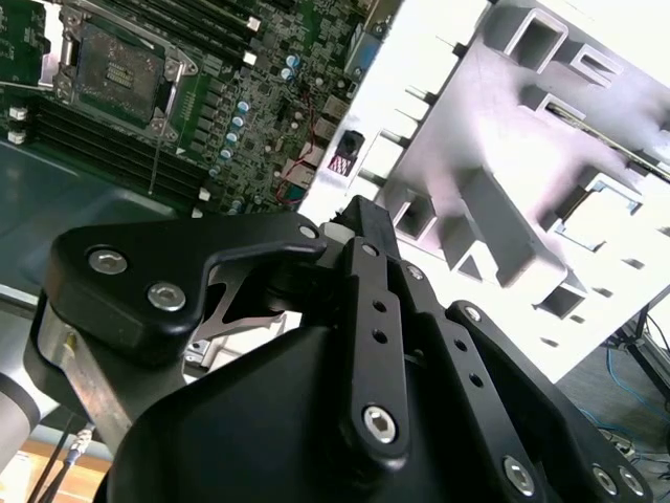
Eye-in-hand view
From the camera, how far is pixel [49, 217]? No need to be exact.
29 centimetres
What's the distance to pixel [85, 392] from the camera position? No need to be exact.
7 centimetres
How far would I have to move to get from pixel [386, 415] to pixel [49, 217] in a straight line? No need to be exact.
31 centimetres
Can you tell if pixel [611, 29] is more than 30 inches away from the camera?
nope
